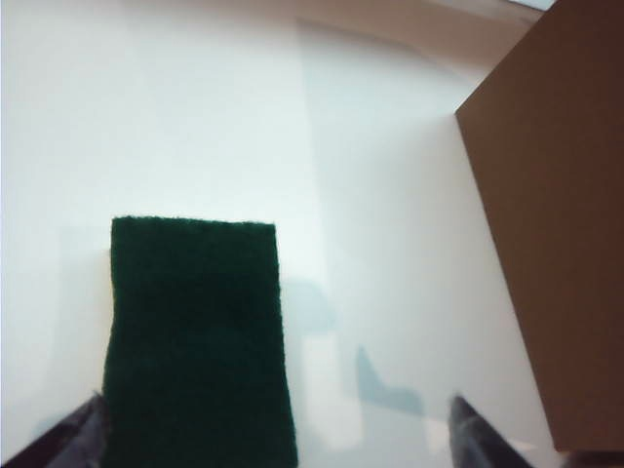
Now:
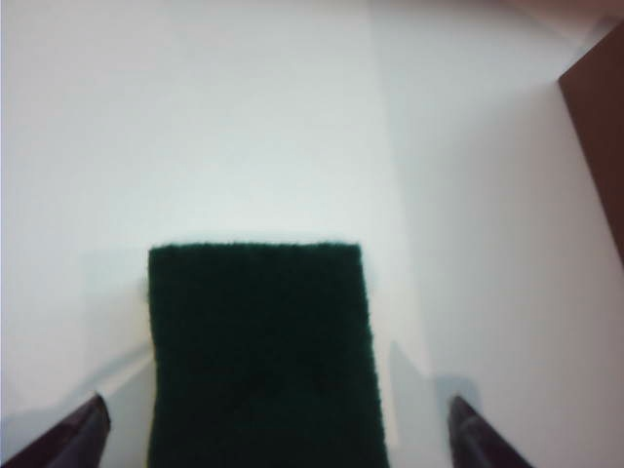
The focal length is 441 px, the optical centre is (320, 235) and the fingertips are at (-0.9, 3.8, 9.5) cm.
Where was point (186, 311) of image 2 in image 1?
[138, 261]
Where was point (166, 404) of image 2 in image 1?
[120, 329]
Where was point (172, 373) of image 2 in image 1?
[125, 308]
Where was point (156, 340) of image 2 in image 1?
[115, 283]
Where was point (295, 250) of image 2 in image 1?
[225, 225]
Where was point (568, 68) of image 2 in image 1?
[459, 104]
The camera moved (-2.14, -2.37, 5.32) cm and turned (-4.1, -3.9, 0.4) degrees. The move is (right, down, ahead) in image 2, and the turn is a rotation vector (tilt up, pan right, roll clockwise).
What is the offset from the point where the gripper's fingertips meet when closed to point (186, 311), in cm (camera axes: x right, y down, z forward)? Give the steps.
Same point in image 1: (138, 261)
Lens distortion: small
Corrected for the turn = (138, 261) rotated by (4.1, 3.9, -0.4) degrees = (173, 230)
Disparity in y = 230 - 311 = -81 px
Pixels from centre = 230 - 235 = -5 px
Depth = (focal length * move down - pixels from centre * move ahead) / disparity = (441 * (-2.37) - (-5) * 5.32) / (-81) = (-1045.17 - (-26.6)) / (-81) = -1018.57 / (-81) = 12.6 cm
Right of the camera = (x - centre x) * depth / focal length = (186 - 320) * 12.6 / 441 = -3.8 cm
Down from the camera = (y - centre y) * depth / focal length = (311 - 235) * 12.6 / 441 = 2.2 cm
Offset = (right, down, depth) - fingertips = (-3.8, 2.2, 12.6) - (-0.9, 3.8, 9.5) = (-2.9, -1.6, 3.1) cm
Between the fingers? no
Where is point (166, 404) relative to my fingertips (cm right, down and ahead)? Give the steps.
Same point in image 1: (120, 329)
Lens distortion: small
Corrected for the turn = (120, 329) rotated by (4.1, 3.9, -0.4) degrees = (158, 296)
Disparity in y = 296 - 404 = -108 px
Pixels from centre = 296 - 235 = 61 px
Depth = (focal length * move down - pixels from centre * move ahead) / disparity = (441 * (-2.37) - 61 * 5.32) / (-108) = (-1045.17 - 324.52) / (-108) = -1369.69 / (-108) = 12.7 cm
Right of the camera = (x - centre x) * depth / focal length = (166 - 320) * 12.7 / 441 = -4.4 cm
Down from the camera = (y - centre y) * depth / focal length = (404 - 235) * 12.7 / 441 = 4.9 cm
Offset = (right, down, depth) - fingertips = (-4.4, 4.9, 12.7) - (-0.9, 3.8, 9.5) = (-3.5, 1.1, 3.2) cm
Between the fingers? no
